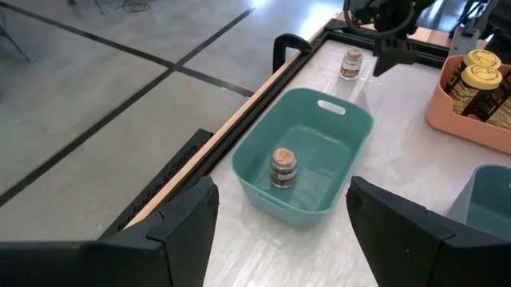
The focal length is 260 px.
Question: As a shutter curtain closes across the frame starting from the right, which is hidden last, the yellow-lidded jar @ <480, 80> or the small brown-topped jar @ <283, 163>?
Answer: the small brown-topped jar

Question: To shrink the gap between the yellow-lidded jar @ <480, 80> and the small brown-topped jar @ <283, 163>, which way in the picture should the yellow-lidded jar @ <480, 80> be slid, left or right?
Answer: left

